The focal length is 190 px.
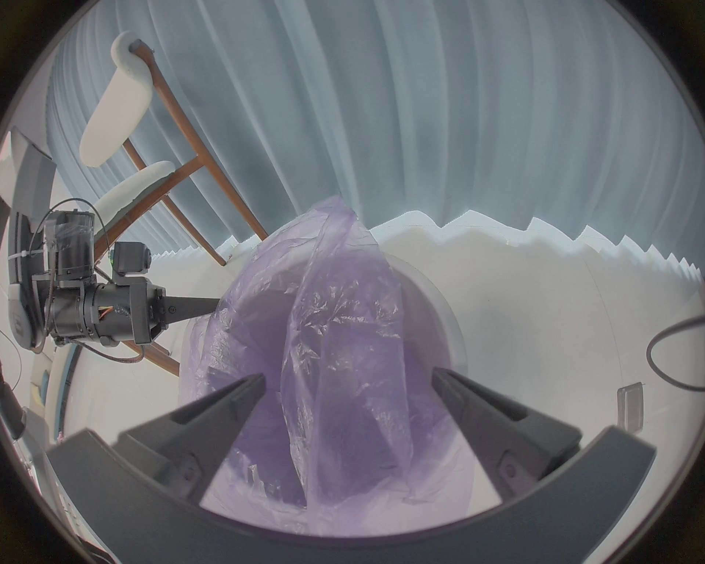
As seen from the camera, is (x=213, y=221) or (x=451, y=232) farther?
(x=213, y=221)

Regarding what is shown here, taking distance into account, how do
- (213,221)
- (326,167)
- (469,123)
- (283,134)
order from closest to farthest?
(469,123) → (283,134) → (326,167) → (213,221)

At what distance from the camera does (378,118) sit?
0.324 meters

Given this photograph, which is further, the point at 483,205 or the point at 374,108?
the point at 483,205

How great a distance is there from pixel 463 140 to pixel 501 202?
20.1cm

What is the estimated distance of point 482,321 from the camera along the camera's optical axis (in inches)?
13.12

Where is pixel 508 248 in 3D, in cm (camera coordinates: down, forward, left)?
(-8.7, 40.6, -40.6)

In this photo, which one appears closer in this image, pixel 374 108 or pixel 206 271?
pixel 374 108

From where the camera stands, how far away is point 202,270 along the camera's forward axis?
0.762 m

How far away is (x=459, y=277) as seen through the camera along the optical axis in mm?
407

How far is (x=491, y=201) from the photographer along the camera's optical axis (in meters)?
0.414

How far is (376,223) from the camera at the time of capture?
0.522m

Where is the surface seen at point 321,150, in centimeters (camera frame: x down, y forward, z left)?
(-33.9, 43.0, 7.8)

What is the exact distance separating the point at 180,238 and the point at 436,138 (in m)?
1.322

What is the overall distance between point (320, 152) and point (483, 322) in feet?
1.798

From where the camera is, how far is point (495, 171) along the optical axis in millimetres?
350

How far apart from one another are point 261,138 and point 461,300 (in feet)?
1.924

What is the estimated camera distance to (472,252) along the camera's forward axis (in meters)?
0.434

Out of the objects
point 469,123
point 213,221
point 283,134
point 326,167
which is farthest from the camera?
point 213,221

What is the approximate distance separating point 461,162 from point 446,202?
10.1 centimetres

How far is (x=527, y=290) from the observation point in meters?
0.334

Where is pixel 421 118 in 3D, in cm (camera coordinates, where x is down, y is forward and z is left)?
(-34.9, 31.3, -14.7)

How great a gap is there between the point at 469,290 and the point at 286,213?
0.599 meters
